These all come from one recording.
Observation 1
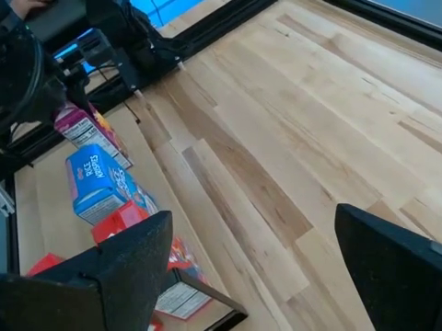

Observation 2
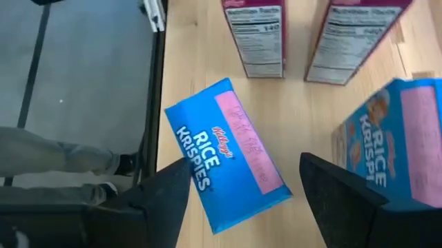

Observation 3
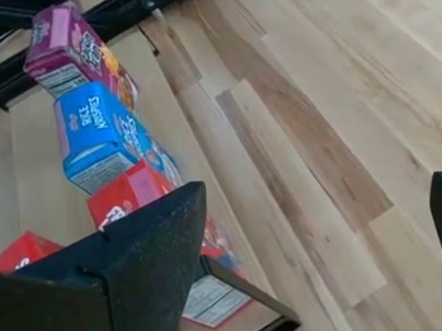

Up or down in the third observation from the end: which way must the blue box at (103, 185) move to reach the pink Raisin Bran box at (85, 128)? up
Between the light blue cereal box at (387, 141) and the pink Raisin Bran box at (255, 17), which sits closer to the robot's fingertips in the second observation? the light blue cereal box
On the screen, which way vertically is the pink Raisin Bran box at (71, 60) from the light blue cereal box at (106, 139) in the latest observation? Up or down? up
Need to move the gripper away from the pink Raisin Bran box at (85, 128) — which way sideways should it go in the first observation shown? right
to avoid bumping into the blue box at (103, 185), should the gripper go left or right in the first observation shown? right
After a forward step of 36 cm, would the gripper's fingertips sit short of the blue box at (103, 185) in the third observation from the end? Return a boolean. false
